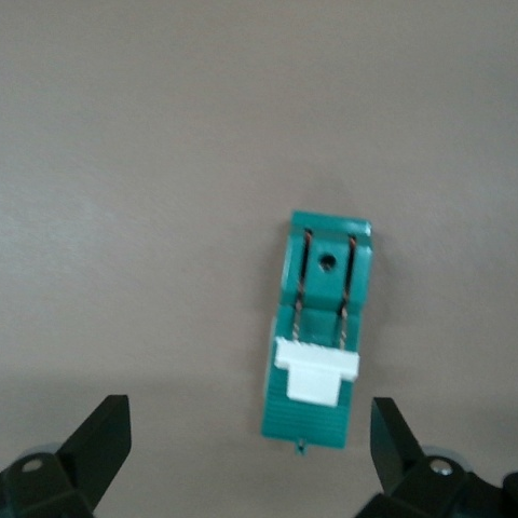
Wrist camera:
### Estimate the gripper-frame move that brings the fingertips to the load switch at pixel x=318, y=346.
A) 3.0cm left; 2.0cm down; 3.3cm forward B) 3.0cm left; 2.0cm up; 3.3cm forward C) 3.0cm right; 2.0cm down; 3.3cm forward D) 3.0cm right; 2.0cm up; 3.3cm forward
D

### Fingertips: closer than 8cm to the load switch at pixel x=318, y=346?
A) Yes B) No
A

